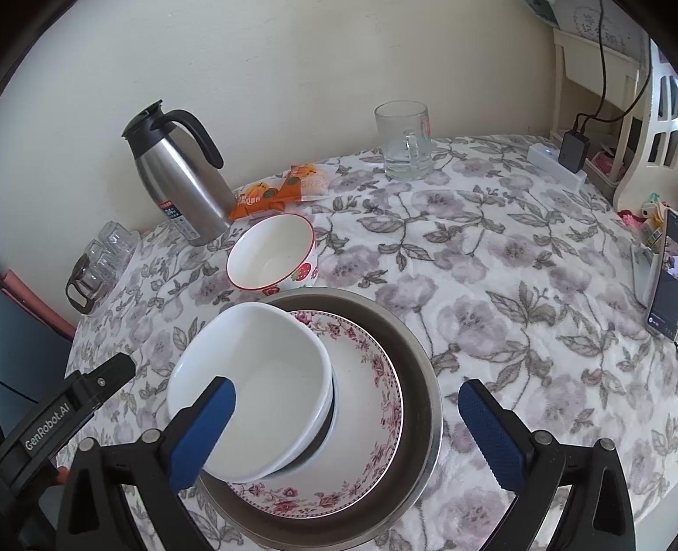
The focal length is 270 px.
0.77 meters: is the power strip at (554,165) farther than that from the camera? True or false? false
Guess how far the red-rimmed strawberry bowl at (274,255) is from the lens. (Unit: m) 0.36
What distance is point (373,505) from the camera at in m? 0.13
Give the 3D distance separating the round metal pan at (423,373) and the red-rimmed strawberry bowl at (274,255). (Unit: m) 0.26
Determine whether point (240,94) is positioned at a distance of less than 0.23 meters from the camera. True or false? false
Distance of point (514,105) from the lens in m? 0.41
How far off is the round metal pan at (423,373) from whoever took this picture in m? 0.18
